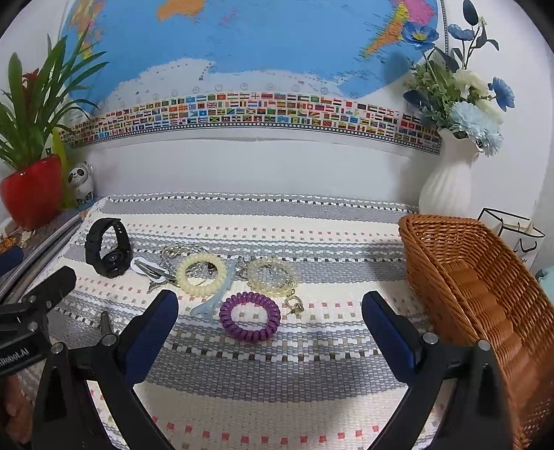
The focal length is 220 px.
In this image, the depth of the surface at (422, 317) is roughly 0.175 m.
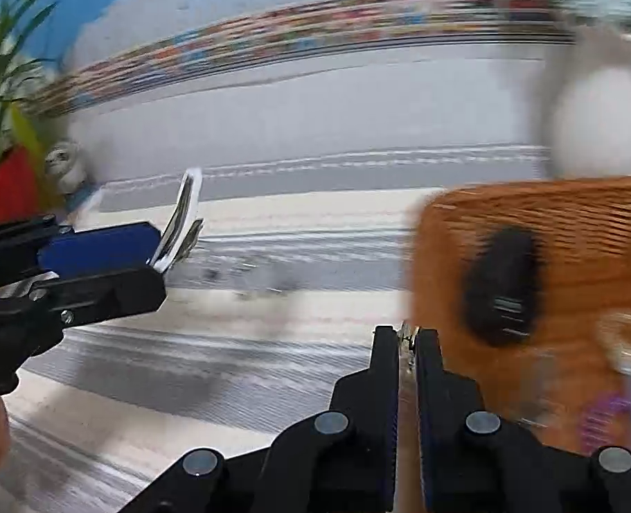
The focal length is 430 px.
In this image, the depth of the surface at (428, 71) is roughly 0.383 m.
